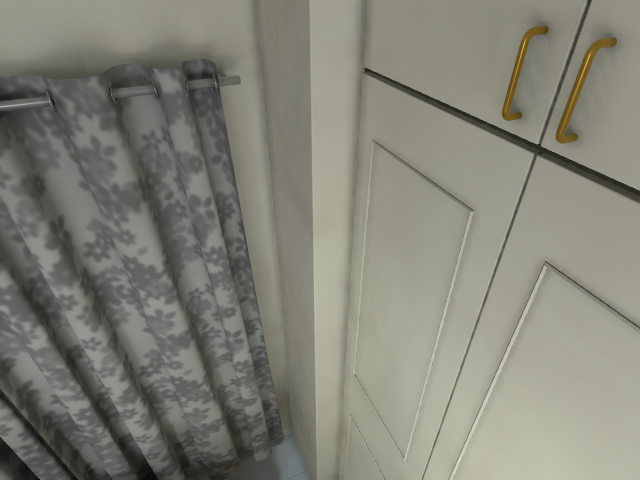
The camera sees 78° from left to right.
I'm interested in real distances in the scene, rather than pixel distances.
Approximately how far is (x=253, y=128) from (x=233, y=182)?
200 millimetres

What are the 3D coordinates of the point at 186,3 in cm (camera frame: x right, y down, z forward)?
(-35.9, -63.5, 105.3)

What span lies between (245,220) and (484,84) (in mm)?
1062

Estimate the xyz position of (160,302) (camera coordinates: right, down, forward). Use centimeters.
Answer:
(-54.5, 21.3, 133.8)

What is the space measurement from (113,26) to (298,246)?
0.80m

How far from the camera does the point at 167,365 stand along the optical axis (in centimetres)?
153.7

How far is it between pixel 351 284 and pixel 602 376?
2.730 ft

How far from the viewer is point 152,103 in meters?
1.08

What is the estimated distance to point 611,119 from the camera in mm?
455

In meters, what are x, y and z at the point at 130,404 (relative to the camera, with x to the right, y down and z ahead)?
(-0.739, 0.641, 1.527)

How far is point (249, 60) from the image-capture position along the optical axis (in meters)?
1.20

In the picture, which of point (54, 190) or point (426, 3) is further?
point (54, 190)

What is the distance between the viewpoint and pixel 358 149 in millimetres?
1044

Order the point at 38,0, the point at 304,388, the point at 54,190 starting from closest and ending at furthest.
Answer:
the point at 38,0
the point at 54,190
the point at 304,388

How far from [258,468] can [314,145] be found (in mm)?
2165

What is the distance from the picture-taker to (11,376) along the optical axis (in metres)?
1.34

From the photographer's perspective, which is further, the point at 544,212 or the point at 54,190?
the point at 54,190

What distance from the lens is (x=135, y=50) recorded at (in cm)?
106.4

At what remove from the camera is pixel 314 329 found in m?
1.41

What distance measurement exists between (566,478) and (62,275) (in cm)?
128.8

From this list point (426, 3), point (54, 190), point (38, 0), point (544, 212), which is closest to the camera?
point (544, 212)

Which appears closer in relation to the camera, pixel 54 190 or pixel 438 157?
pixel 438 157

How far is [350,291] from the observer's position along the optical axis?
135.1cm
